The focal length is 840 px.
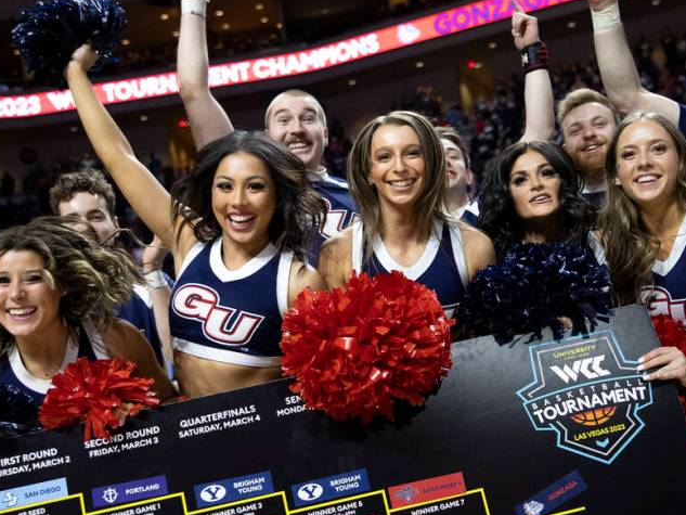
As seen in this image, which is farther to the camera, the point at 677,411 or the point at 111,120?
the point at 111,120

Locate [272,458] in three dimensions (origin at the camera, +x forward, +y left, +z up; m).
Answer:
(2.06, 0.17, -0.49)

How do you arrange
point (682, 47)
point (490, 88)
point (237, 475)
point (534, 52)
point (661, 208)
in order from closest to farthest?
1. point (237, 475)
2. point (661, 208)
3. point (534, 52)
4. point (682, 47)
5. point (490, 88)

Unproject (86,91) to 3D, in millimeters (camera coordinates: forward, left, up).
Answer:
(2671, 820, 529)

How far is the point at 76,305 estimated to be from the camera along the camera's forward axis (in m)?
2.51

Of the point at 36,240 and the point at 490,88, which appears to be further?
the point at 490,88

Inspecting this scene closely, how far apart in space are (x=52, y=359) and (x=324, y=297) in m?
0.92

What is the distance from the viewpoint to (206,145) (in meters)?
2.72

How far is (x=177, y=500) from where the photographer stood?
2037 millimetres

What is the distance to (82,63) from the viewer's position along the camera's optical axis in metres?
2.70

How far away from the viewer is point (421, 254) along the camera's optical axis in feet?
8.10

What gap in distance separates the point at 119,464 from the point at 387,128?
3.99 feet

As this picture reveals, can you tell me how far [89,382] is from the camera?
2.08 m

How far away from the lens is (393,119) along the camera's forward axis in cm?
252

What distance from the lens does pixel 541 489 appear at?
2.06 meters

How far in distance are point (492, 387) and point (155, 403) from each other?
0.84m

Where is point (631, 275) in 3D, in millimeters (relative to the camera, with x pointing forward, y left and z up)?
(2439, -824, -53)

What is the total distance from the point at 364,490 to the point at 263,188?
94cm

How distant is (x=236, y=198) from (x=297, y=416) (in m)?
0.71

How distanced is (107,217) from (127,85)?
16842mm

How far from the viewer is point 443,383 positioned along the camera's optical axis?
83.1 inches

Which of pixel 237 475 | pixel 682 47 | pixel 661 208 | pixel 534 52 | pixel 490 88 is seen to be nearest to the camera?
pixel 237 475
